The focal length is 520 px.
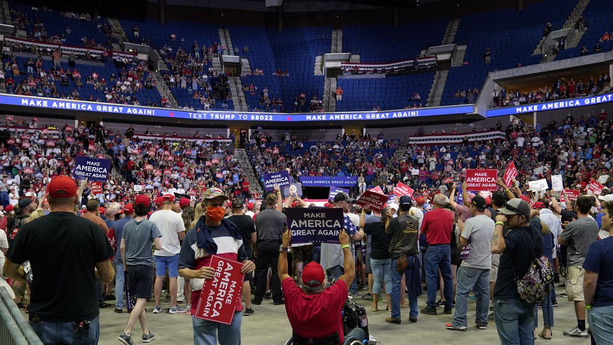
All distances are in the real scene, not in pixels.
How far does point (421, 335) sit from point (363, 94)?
1210 inches

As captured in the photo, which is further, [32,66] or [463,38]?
[463,38]

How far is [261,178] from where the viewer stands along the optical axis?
3009cm

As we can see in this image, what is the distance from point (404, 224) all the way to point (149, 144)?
2431cm

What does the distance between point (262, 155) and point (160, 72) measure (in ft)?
32.5

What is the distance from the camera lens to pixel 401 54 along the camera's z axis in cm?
3838

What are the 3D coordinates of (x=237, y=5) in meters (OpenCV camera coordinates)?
(-5.64, -13.55, 42.03)

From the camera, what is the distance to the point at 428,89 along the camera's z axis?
3541 cm

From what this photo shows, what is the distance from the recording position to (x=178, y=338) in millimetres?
6824

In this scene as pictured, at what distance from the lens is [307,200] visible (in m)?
20.9

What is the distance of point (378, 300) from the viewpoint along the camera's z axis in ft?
28.7

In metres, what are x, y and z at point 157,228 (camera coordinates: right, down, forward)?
(-2.00, 0.76, 6.93)

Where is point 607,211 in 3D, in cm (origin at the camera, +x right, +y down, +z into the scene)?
(264, 34, 452)

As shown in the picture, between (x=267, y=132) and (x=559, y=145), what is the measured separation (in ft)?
62.6

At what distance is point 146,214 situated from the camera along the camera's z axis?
6941mm

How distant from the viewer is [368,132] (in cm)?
3738

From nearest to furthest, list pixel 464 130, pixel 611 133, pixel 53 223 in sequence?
1. pixel 53 223
2. pixel 611 133
3. pixel 464 130

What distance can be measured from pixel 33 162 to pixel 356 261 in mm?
18329

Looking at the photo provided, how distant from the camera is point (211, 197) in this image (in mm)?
4434

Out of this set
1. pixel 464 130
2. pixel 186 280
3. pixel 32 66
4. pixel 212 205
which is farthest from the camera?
pixel 464 130

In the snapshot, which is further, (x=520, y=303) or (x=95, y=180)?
(x=95, y=180)

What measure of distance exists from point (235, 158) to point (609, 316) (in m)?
28.6

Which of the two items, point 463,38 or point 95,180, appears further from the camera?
point 463,38
